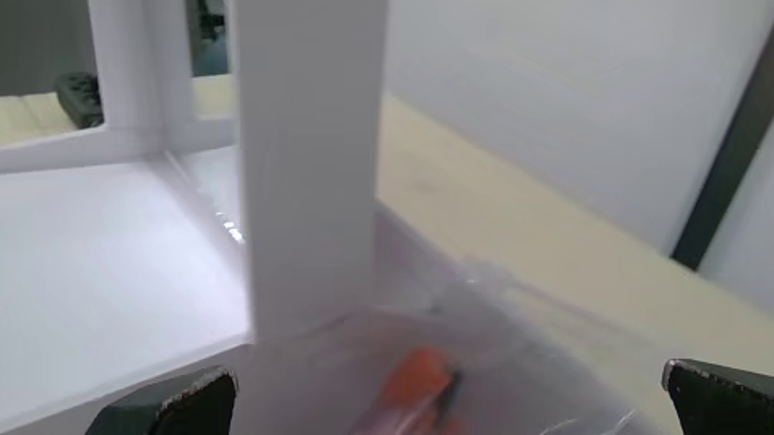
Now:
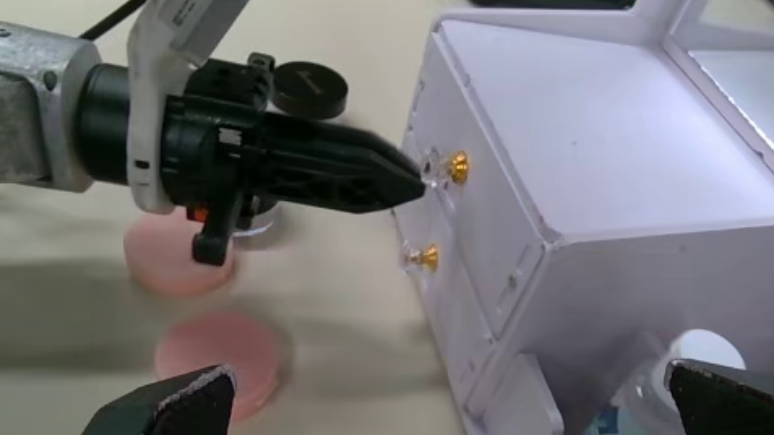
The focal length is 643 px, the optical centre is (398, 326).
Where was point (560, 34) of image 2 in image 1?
[15, 172]
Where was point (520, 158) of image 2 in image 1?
out of view
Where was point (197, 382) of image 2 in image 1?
on the gripper
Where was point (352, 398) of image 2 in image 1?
out of view
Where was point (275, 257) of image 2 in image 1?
out of view
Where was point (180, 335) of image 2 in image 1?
out of view
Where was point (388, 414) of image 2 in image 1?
out of view
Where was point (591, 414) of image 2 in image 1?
out of view
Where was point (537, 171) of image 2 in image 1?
out of view
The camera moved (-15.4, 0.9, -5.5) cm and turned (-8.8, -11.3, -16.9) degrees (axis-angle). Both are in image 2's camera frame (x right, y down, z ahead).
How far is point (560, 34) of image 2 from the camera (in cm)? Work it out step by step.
Match in image 1: (15, 172)
Lens distortion: small
Corrected for the turn = (15, 172) rotated by (8.8, 11.3, 16.9) degrees = (224, -4)
Disparity in x = 224 - 560 = -336 px
Pixels from centre = 224 - 398 = -174 px
Depth = (focal length × move right - pixels from centre × move ahead) / disparity = (643 × (-15.4) - (-174) × (-5.5)) / (-336) = (-9902.2 - 957) / (-336) = -10859.2 / (-336) = 32.3 cm
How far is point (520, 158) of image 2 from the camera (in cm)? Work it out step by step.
Match in image 1: out of view, so can't triangulate
Depth by eye ≈ 23.7 cm
